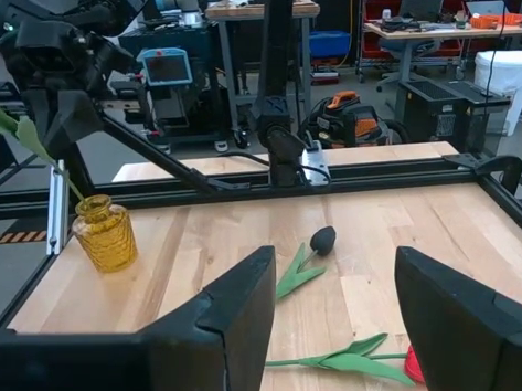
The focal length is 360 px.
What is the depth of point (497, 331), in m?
0.06
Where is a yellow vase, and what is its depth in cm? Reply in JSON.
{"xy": [102, 229], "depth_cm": 48.0}
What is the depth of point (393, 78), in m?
3.83
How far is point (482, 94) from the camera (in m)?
2.15
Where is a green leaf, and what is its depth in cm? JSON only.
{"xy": [350, 362], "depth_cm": 36.7}
